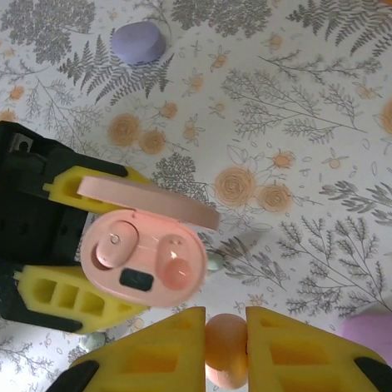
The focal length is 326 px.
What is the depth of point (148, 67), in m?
0.379
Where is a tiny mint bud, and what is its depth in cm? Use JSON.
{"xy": [214, 263], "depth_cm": 31.1}
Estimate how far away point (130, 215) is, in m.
0.151
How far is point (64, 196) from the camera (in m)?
0.155
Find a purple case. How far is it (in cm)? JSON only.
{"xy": [140, 41], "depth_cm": 35.8}
